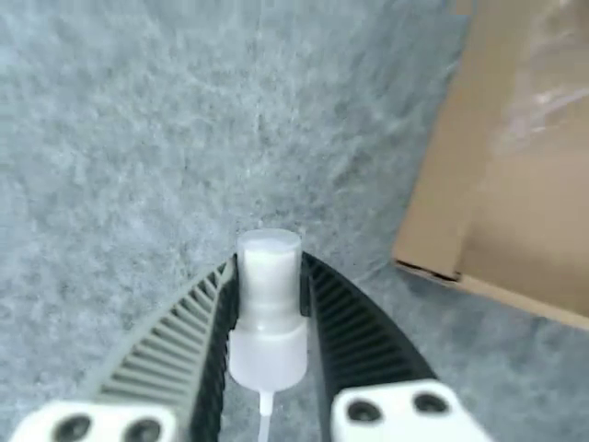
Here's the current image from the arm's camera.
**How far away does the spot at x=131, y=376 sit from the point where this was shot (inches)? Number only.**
3.4

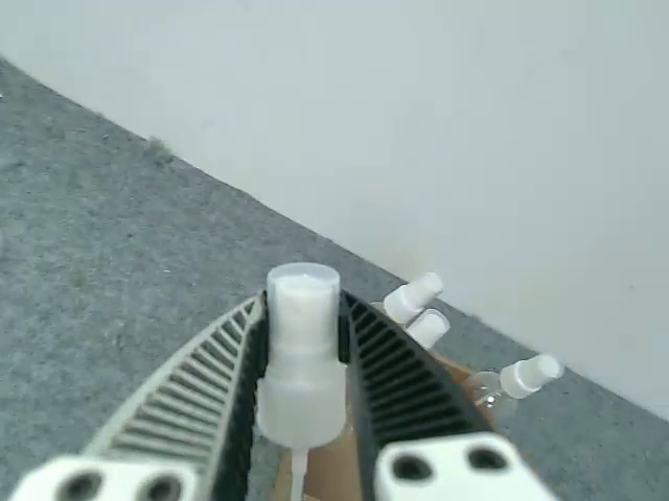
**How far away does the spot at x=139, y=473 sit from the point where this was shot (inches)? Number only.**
2.7

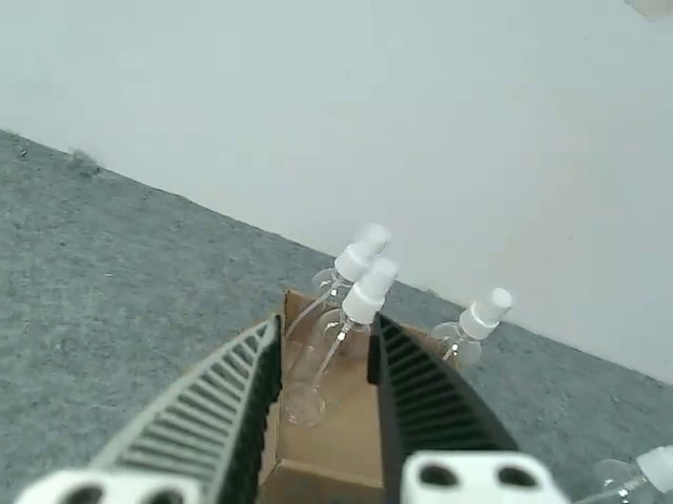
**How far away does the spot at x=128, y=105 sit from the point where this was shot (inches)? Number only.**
21.7

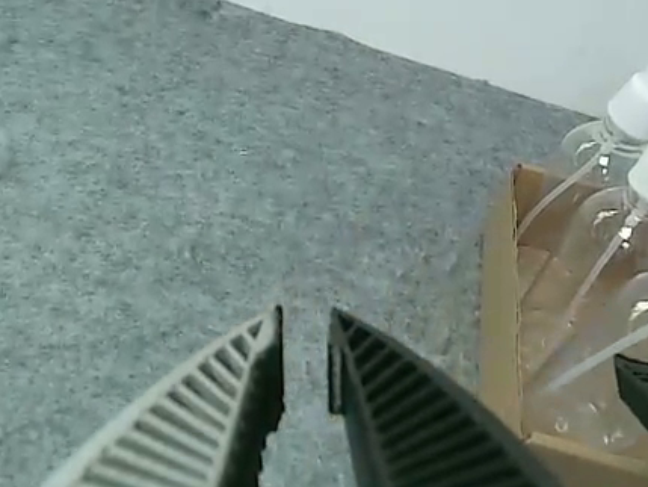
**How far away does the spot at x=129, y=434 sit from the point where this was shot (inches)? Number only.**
3.8

